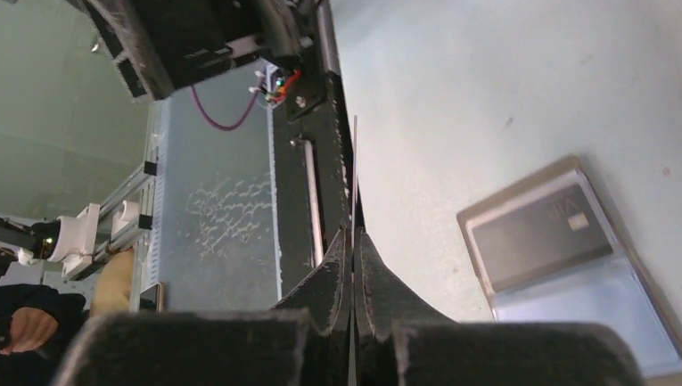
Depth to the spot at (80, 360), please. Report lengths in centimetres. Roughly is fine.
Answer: About 3cm
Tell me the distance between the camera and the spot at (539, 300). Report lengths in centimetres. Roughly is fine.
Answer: About 26cm
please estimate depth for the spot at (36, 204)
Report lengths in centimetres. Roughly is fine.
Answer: About 164cm
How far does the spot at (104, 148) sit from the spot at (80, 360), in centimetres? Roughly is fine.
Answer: About 173cm
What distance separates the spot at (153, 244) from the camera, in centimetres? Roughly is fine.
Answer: About 75cm
